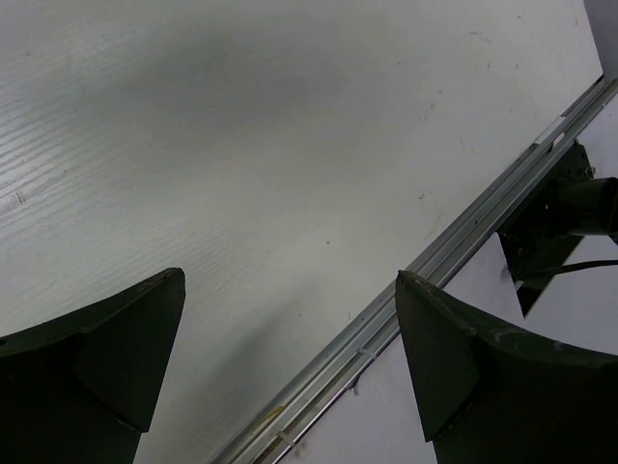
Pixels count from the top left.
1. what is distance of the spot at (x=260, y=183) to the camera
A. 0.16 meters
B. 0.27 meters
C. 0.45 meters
B. 0.27 meters
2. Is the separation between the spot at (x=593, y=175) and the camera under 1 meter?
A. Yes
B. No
A. Yes
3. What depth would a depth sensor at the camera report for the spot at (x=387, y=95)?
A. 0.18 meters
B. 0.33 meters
B. 0.33 meters
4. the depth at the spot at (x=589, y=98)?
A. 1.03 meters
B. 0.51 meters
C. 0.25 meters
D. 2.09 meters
B. 0.51 meters
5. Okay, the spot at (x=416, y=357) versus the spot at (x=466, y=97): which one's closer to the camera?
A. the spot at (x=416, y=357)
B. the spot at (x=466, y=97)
A. the spot at (x=416, y=357)
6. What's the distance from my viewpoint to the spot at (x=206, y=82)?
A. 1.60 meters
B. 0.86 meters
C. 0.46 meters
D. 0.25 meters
D. 0.25 meters
